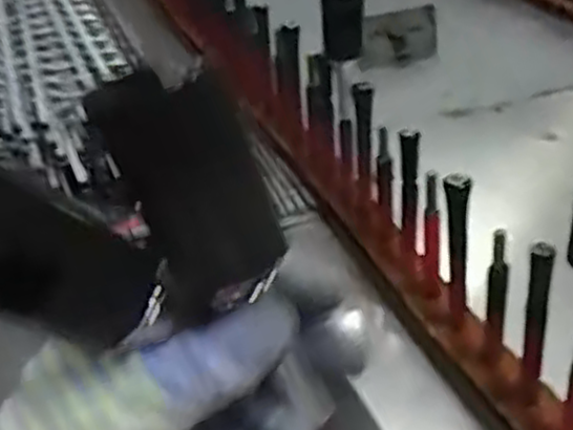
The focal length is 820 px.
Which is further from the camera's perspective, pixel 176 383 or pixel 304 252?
pixel 304 252

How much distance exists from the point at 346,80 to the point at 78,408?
613mm

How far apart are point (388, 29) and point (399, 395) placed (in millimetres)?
798

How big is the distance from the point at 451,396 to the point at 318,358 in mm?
463

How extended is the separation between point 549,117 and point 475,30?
508 millimetres

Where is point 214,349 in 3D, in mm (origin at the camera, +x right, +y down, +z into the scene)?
(-22, 42, 258)

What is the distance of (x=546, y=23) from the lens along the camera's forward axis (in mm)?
1547

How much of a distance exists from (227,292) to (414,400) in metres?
0.503

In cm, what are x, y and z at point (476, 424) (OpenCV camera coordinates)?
(17.1, 18.8, 71.1)

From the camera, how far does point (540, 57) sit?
57.94 inches

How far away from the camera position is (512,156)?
1099 mm

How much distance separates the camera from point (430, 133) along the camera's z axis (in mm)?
1110

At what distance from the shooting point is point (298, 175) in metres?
0.972

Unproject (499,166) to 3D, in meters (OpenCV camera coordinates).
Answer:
(0.293, -0.068, 1.106)

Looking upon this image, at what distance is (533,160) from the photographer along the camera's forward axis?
110.8 centimetres

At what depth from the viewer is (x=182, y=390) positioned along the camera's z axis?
260mm

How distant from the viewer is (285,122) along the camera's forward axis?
1.052 meters

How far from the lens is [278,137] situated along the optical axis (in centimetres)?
107.4

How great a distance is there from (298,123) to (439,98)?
10.58 inches
